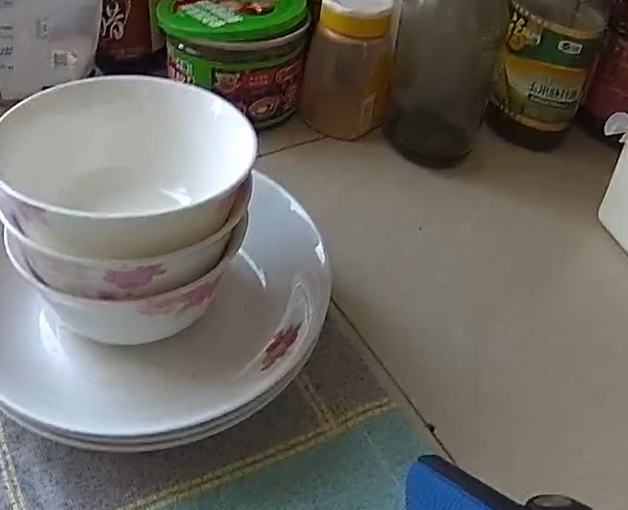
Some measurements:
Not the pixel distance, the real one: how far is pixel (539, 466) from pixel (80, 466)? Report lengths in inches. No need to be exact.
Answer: roughly 9 inches
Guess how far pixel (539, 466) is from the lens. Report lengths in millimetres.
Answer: roughly 311 millimetres
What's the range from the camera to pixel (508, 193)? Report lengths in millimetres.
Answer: roughly 455 millimetres
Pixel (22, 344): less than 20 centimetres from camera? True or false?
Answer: false
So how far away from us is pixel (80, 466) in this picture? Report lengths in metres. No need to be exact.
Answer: roughly 0.28 metres
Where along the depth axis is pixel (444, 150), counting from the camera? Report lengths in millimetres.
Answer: roughly 453 millimetres
